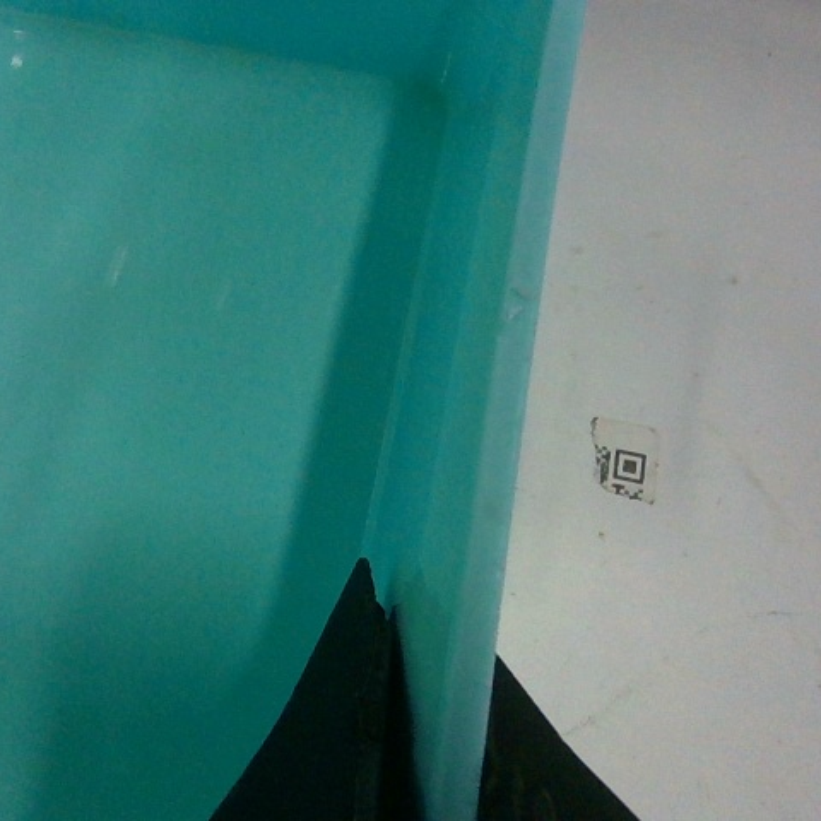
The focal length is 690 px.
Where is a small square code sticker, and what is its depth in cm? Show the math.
Position in the image: (628, 445)
Endpoints: (625, 423), (625, 496)
Span in pixels = 496 - 423 = 73 px
Real span: about 1.9 cm
Depth = focal length * real span / span in pixels = 690 * 1.9 / 73 = 18.0 cm
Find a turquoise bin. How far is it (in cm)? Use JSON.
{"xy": [153, 289], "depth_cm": 17.8}
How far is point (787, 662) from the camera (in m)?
0.160
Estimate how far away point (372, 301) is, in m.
0.178
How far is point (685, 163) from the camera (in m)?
0.203
